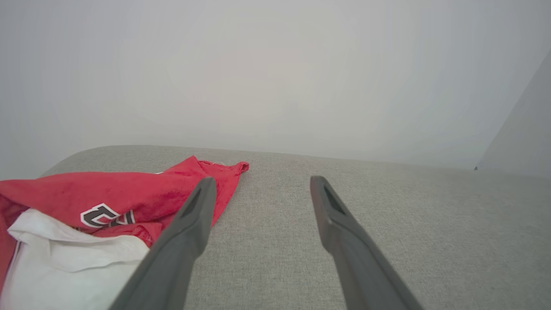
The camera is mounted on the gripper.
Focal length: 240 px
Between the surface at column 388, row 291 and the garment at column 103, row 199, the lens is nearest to the surface at column 388, row 291.
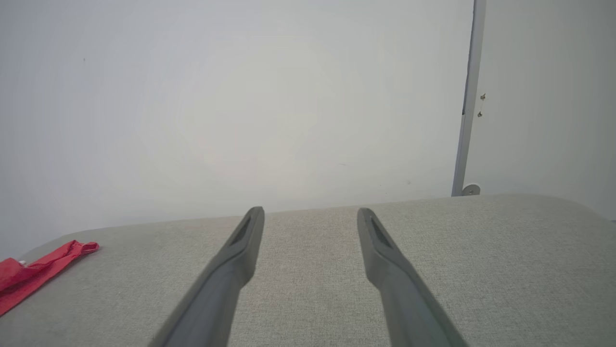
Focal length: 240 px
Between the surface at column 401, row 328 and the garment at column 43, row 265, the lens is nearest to the surface at column 401, row 328.
